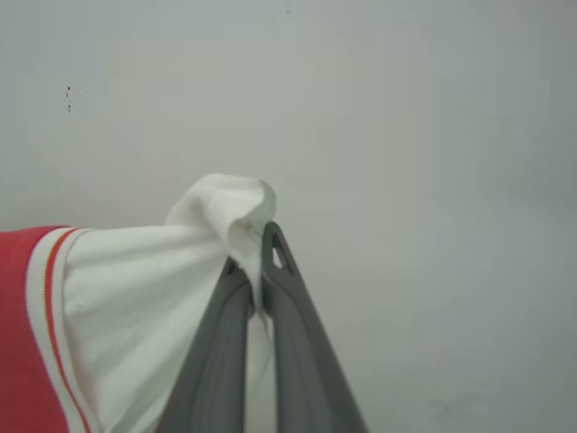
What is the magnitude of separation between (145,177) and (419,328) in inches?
18.82

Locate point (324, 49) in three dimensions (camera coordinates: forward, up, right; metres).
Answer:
(0.388, 0.220, 0.047)

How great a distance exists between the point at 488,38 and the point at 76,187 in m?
0.601

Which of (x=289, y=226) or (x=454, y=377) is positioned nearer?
(x=289, y=226)

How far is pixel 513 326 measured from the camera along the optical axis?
48.0 cm

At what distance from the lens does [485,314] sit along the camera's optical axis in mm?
474

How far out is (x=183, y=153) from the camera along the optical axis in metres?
0.409

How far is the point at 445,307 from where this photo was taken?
46.9 cm

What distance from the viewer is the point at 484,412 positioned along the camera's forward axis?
512mm

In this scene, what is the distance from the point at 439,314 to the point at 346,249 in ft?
0.586

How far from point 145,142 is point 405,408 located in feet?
1.953

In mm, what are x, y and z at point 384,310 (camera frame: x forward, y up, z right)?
(467, -144, 146)

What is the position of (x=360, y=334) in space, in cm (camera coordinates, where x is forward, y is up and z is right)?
(47.4, -18.5, 11.2)

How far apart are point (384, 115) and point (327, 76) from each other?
9.4cm

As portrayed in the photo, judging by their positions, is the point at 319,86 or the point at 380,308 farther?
the point at 380,308

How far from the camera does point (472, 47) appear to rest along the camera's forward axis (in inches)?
15.19

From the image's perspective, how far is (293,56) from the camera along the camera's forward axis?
38.9 cm

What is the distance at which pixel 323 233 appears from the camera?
44.0 cm

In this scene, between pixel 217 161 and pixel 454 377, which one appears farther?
pixel 454 377

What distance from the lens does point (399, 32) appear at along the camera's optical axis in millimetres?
385
